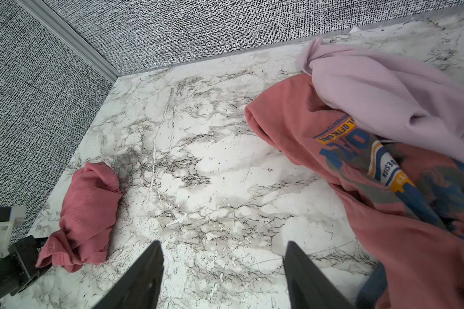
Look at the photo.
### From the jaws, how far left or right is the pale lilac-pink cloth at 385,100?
About 14.0 cm right, I think.

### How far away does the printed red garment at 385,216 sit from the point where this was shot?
It's about 15.5 cm away.

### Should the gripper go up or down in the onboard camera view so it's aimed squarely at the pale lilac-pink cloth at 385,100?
That's a move up.

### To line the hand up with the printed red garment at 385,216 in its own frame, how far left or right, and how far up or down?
Shift 13.4 cm right and 3.2 cm down.

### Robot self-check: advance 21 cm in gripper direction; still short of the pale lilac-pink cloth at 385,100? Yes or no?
no

